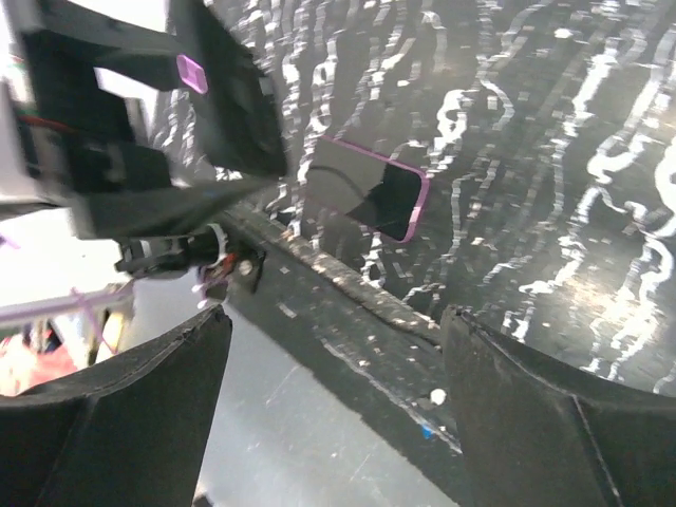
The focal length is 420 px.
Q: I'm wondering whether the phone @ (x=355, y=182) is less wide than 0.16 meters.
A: yes
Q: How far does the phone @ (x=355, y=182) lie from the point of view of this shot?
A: 435 millimeters
